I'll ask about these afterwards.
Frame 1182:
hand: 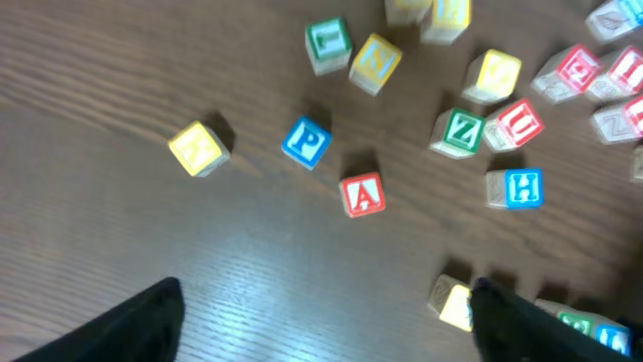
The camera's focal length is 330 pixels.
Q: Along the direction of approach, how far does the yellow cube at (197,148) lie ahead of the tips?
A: Roughly 165 millimetres.
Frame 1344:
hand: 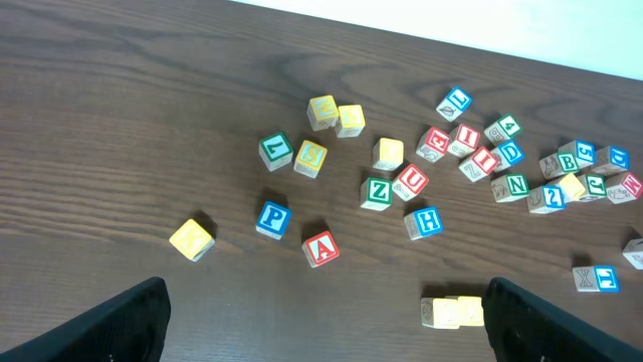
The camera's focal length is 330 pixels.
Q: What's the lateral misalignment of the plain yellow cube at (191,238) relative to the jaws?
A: 133 millimetres to the left.
